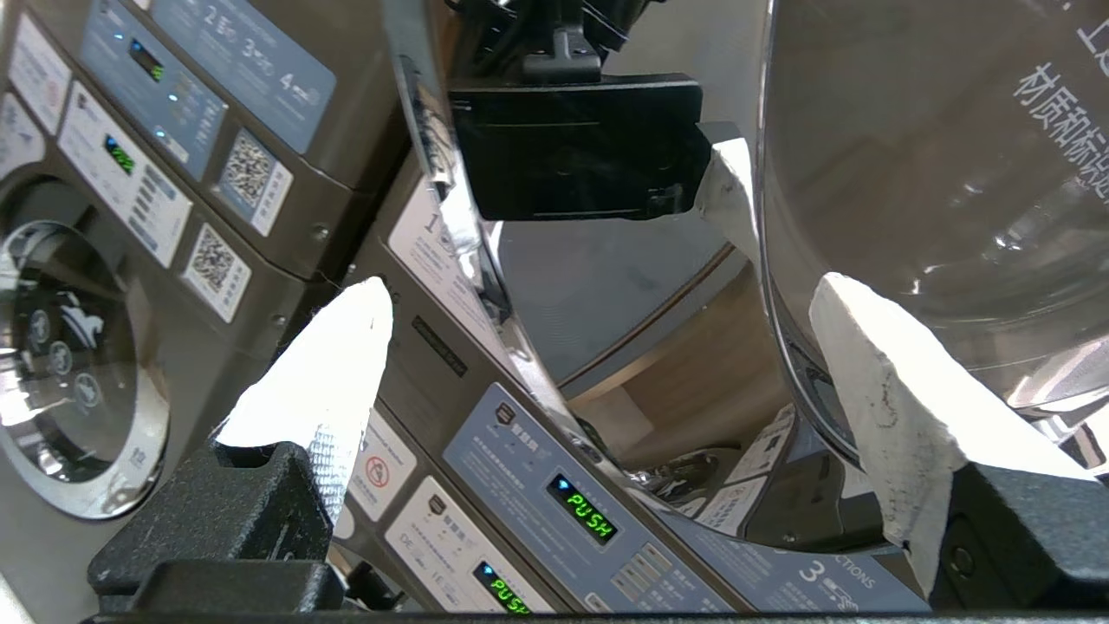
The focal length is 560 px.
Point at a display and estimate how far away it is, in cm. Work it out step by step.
Location: (575, 503)
Opposite edges: (552, 480), (611, 538)
Span in pixels = √((611 - 552)² + (538 - 480)²) = 83 px
Actual span ≈ 6.9 cm
Distance = focal length · actual span / span in pixels = 560 · 6.9 / 83 = 46.6 cm
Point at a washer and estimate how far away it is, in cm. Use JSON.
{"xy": [163, 287], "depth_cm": 72.2}
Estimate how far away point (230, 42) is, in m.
0.61
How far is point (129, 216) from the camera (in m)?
0.72
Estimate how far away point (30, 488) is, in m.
0.94
